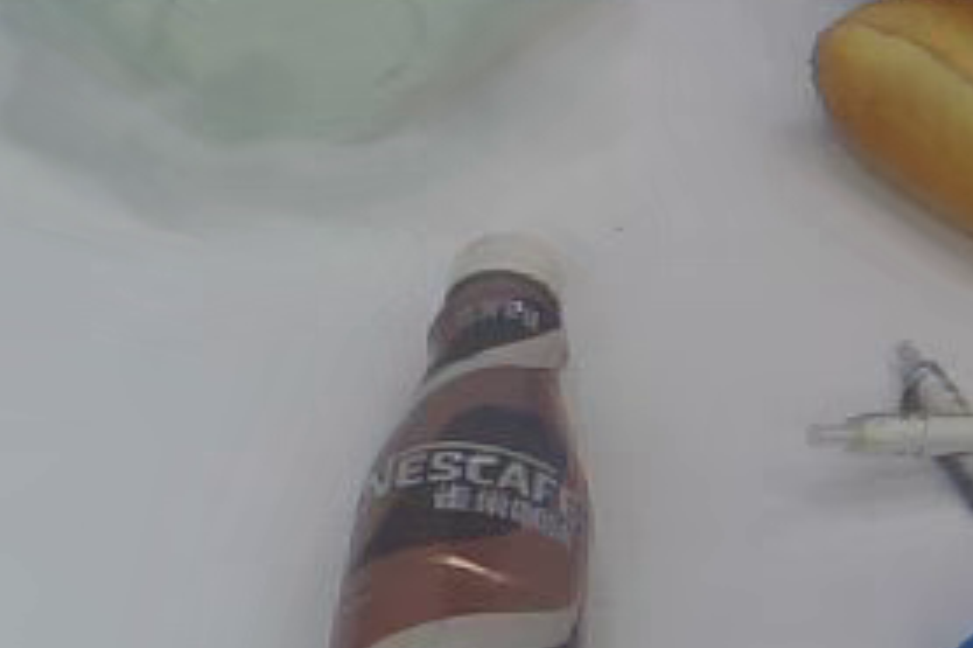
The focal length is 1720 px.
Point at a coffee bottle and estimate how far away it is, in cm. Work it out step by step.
Pixel: (460, 537)
Endpoints: (354, 524), (590, 554)
Apparent size = √((590 - 354)² + (554 - 524)²) = 238 px
Real size ≈ 5.6 cm
Distance from the camera = focal length · real size / apparent size = 1720 · 5.6 / 238 = 40.5 cm
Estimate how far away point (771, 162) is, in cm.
56.0
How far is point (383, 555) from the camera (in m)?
0.389
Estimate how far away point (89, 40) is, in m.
0.558
